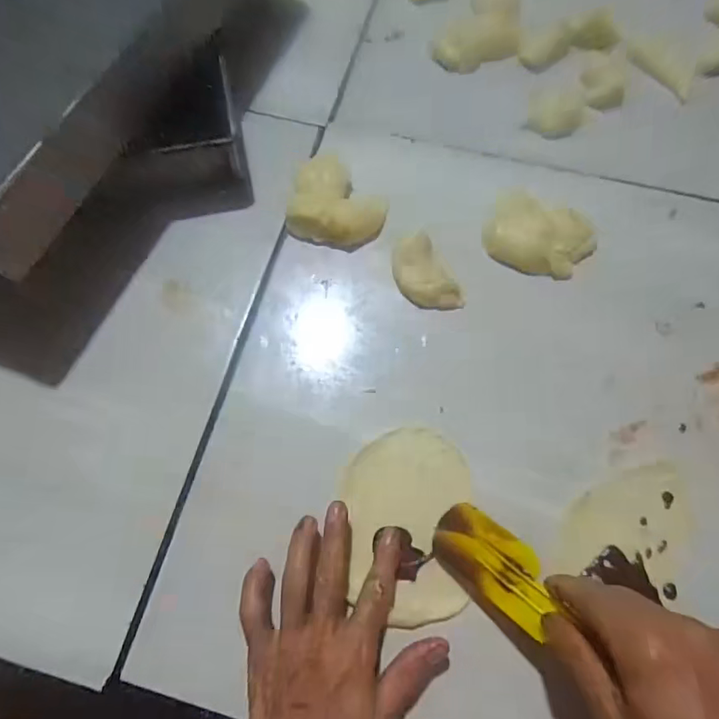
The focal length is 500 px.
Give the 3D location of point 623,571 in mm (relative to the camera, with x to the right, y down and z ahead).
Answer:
(186, 150, 356)

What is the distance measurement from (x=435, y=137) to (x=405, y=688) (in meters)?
0.46

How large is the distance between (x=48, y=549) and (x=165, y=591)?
234mm

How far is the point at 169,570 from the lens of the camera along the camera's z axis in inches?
14.30

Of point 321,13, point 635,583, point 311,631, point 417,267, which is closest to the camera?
point 311,631

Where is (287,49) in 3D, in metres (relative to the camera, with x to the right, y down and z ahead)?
(-0.074, -0.322, 0.524)

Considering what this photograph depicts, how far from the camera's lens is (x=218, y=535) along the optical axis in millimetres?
384

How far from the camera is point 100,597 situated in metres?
0.55

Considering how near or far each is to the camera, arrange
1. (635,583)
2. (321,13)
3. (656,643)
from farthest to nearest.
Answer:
(321,13) → (635,583) → (656,643)

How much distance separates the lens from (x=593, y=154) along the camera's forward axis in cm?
47.5

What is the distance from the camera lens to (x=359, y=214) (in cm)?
43.0

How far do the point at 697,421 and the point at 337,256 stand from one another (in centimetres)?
32.0

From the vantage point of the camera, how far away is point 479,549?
33.2 centimetres

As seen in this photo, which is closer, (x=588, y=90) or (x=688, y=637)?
(x=688, y=637)

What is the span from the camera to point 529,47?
50.7 centimetres

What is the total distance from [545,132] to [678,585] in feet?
1.31

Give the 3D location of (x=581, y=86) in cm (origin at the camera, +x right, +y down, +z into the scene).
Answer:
(21.7, -26.8, 49.5)

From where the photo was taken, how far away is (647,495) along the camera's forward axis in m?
0.37

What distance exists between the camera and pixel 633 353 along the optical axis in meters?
0.41

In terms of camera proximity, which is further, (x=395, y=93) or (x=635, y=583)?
(x=395, y=93)

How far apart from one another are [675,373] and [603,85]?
0.29m

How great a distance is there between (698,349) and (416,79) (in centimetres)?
36.4

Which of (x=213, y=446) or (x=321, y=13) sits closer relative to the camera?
(x=213, y=446)
